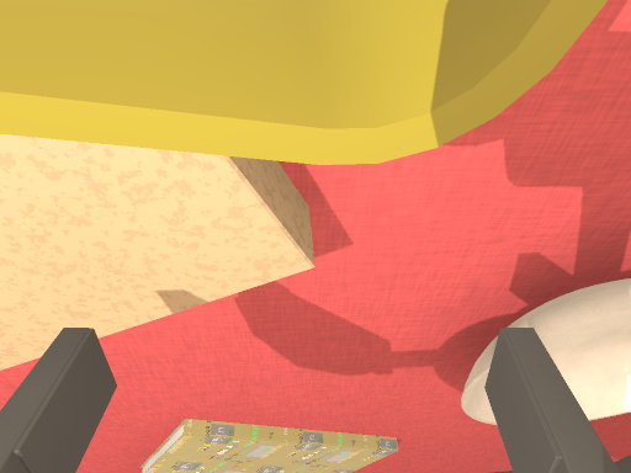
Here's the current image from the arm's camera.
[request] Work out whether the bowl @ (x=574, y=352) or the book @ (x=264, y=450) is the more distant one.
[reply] It's the book.
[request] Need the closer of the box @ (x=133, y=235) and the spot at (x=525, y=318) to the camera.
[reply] The box @ (x=133, y=235) is the nearer one.
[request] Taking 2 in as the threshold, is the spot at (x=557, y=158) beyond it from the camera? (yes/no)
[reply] yes
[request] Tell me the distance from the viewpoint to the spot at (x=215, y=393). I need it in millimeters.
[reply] 284 mm, roughly.
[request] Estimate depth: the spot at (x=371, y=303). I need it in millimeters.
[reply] Roughly 217 mm from the viewpoint.
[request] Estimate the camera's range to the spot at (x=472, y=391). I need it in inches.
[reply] 9.8 in.
